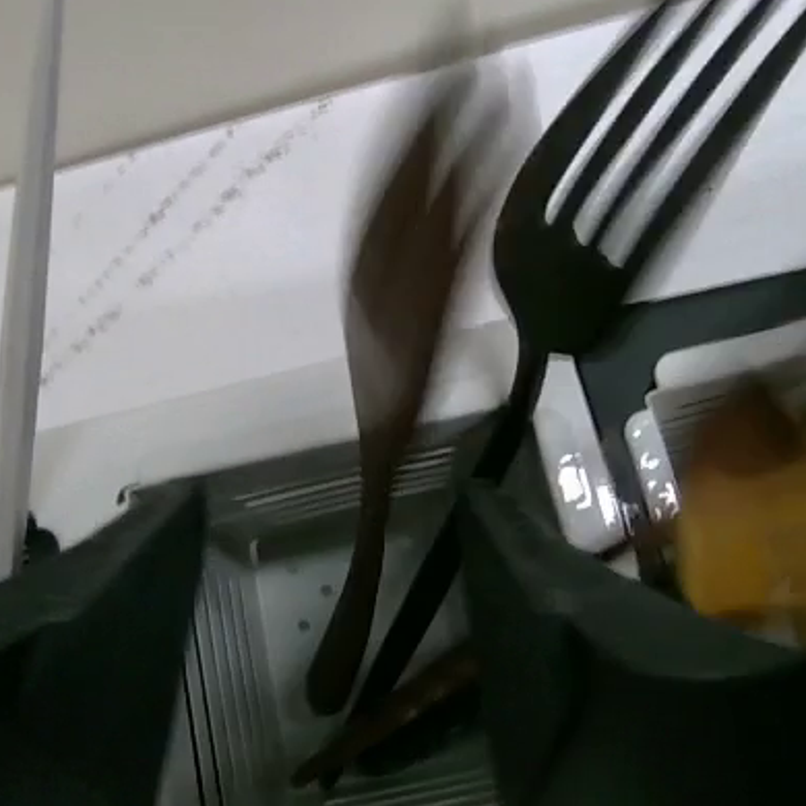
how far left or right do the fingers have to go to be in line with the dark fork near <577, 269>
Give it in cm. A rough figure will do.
4 cm to the right
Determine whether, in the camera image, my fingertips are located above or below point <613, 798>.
above
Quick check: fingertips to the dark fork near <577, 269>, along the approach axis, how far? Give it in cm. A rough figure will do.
1 cm
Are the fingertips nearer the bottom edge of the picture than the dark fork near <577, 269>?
yes
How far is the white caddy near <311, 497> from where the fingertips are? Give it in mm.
4 mm
